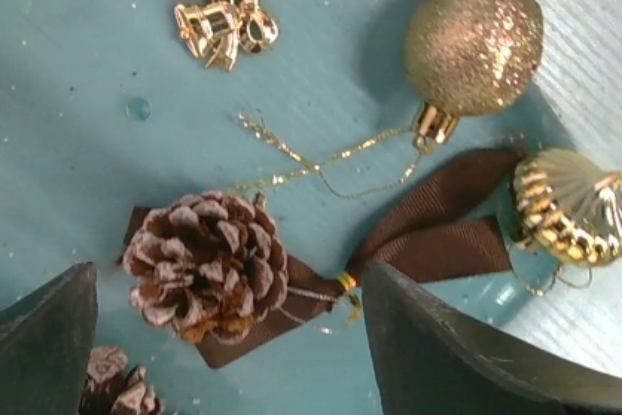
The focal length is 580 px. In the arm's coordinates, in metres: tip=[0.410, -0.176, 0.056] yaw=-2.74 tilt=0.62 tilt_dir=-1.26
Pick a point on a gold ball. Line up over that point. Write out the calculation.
Gold ball: pixel (473, 36)
Spot straight below the gripper: (227, 269)
Error right in the image: about 0.065 m
Error up in the image: about 0.059 m
Image right, in the arm's axes = (cos(yaw), sin(yaw)) = (cos(-2.74), sin(-2.74)) = (-0.920, -0.391)
Image up, in the arm's axes = (-sin(yaw), cos(yaw)) = (0.391, -0.920)
Move = error right * image right + error up * image up = 0.065 * (-0.920, -0.391) + 0.059 * (0.391, -0.920) = (-0.037, -0.080) m
Target = tip + move = (0.410, -0.176) + (-0.037, -0.080) = (0.373, -0.256) m
Distance to move = sqrt((-0.037)^2 + (-0.080)^2) = 0.088 m
Lined up before the move (within 0.02 m)? 0.088 >= 0.02, so no
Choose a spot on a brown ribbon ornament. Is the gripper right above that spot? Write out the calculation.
Brown ribbon ornament: pixel (424, 237)
Spot straight below the gripper: (227, 269)
Error right in the image: about 0.065 m
Error up in the image: about -0.003 m
Image right, in the arm's axes = (cos(yaw), sin(yaw)) = (cos(-2.74), sin(-2.74)) = (-0.920, -0.391)
Image up, in the arm's axes = (-sin(yaw), cos(yaw)) = (0.391, -0.920)
Move = error right * image right + error up * image up = 0.065 * (-0.920, -0.391) + (-0.003) * (0.391, -0.920) = (-0.061, -0.023) m
Target = tip + move = (0.410, -0.176) + (-0.061, -0.023) = (0.349, -0.199) m
Distance to move = sqrt((-0.061)^2 + (-0.023)^2) = 0.065 m
Lined up (within 0.02 m)? 0.065 >= 0.02, so no
